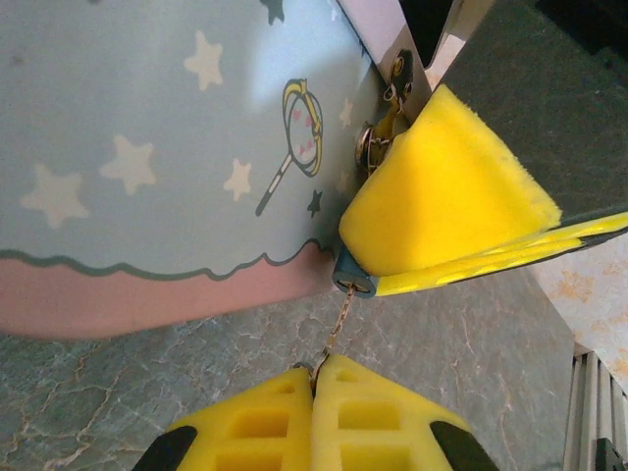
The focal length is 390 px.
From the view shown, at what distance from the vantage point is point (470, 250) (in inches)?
2.99

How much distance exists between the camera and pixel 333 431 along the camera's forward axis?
0.062 m

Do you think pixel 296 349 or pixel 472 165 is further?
pixel 296 349

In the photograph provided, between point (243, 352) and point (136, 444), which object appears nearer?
point (136, 444)

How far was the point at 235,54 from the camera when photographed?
5.2cm

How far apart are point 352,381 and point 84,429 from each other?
119 mm

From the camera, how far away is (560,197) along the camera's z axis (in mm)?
72

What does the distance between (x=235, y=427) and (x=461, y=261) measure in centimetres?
5.8

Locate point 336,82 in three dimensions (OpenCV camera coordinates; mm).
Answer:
(5, -31, 77)

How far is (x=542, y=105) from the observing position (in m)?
0.077

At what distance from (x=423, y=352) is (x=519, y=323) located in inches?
9.43

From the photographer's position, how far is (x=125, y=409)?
0.154 meters

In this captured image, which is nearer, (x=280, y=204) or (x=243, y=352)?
(x=280, y=204)

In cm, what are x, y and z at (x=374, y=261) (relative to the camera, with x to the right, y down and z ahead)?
(1.4, 0.5, 8.2)

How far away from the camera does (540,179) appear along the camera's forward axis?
0.073 m

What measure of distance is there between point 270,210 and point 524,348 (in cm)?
47.7

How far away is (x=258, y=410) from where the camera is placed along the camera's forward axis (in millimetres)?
71
